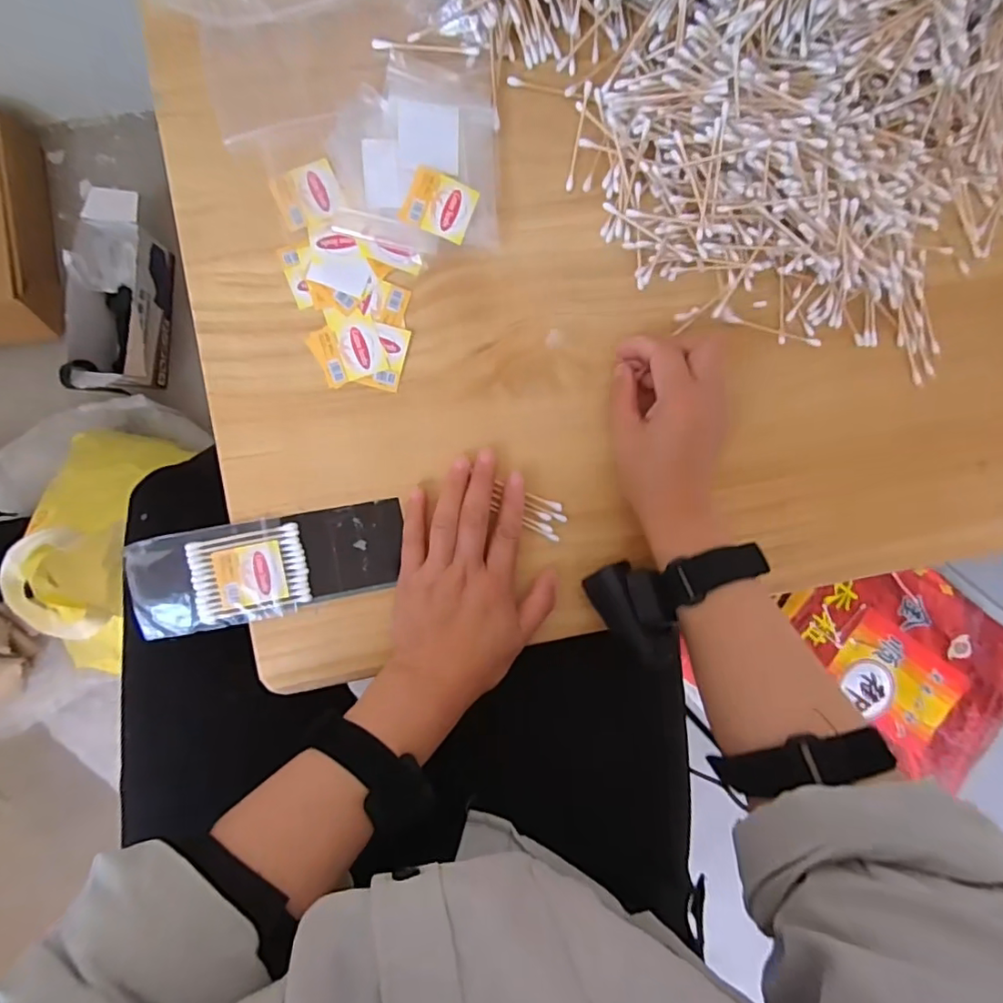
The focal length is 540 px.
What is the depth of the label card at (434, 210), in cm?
35.7
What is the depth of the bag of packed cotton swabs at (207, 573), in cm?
36.0
